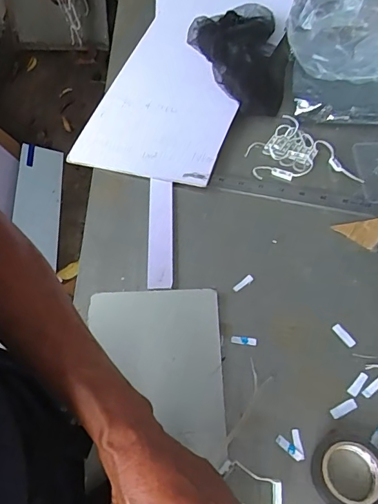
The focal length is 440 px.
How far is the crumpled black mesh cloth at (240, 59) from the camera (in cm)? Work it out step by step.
Edges: (248, 4), (248, 115)
Physical size ~ 16.4 cm
Size in the image = 115 - 4 = 111 px
Depth = focal length * physical size / size in the image = 440 * 16.4 / 111 = 65.0 cm
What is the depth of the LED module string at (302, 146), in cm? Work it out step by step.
Edges: (254, 176), (363, 180)
Physical size ~ 14.1 cm
Size in the image = sqrt((363 - 254)**2 + (180 - 176)**2) = 109 px
Depth = focal length * physical size / size in the image = 440 * 14.1 / 109 = 56.9 cm
